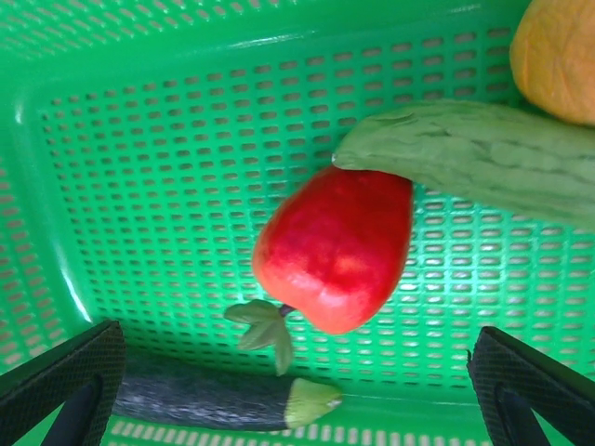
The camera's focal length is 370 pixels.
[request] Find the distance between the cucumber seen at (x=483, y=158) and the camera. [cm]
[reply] It's roughly 11.8 cm from the lens.
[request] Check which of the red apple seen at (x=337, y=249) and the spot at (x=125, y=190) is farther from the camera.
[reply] the spot at (x=125, y=190)
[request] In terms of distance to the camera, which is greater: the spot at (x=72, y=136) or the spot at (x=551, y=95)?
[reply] The spot at (x=72, y=136), I'd say.
